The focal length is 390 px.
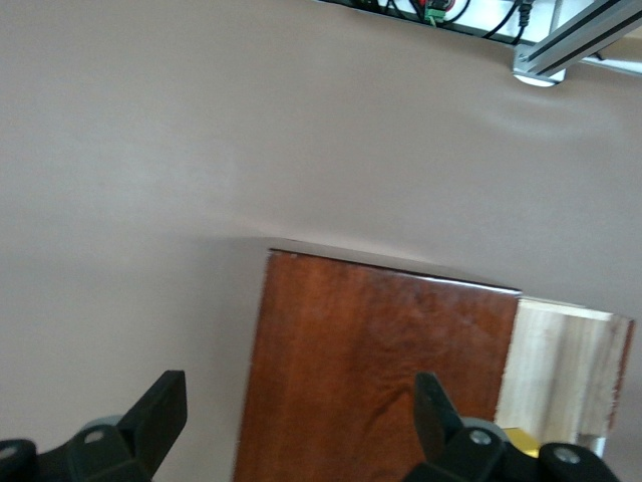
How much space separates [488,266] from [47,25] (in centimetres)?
73.3

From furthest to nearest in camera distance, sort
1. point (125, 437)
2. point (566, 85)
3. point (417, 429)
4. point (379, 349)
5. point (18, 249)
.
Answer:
point (566, 85) → point (18, 249) → point (379, 349) → point (417, 429) → point (125, 437)

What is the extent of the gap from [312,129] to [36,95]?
393mm

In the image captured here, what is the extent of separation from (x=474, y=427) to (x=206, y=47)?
601 mm

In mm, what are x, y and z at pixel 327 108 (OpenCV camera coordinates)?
(5, -202, 576)

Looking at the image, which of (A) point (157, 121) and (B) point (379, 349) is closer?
(B) point (379, 349)

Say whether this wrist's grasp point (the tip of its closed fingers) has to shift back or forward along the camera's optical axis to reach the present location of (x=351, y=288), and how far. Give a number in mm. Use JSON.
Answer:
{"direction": "forward", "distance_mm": 213}

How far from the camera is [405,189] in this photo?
1.941ft

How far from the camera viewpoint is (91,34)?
21.52 inches

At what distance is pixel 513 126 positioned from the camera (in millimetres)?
598

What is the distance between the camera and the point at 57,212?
55.8 centimetres

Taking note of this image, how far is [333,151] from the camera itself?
58.1cm

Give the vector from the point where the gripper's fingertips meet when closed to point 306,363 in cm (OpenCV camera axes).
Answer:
(-0.7, 5.2, 21.4)

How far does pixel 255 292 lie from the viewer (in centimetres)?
58.5

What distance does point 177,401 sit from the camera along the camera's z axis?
14.3 cm

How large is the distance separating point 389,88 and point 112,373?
0.594 m

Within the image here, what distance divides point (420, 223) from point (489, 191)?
119 millimetres

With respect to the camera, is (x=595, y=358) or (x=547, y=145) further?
(x=547, y=145)

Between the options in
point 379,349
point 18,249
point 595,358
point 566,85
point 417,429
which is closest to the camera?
point 417,429

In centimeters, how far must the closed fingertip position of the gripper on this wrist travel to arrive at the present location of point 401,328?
23.7

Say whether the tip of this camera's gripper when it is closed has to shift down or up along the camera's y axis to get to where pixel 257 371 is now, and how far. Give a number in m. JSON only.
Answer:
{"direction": "down", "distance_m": 0.059}

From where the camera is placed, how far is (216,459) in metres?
0.596

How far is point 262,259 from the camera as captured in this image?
1.912ft

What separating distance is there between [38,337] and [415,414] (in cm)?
62.3

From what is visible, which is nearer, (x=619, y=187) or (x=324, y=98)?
(x=324, y=98)

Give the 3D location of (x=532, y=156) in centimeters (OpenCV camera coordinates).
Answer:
(32.5, -13.9, 60.3)

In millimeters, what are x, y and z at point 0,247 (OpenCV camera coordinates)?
(-466, 3, 555)
